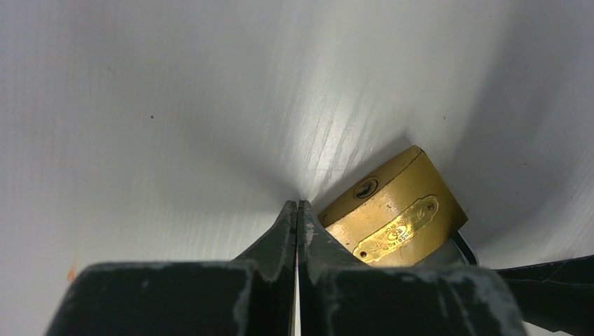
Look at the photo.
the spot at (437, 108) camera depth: 14.3 centimetres
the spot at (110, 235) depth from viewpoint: 14.4 centimetres
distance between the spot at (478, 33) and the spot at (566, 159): 9.2 centimetres
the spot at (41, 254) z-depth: 14.3 centimetres
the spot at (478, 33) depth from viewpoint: 13.3 centimetres
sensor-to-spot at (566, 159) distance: 16.5 centimetres
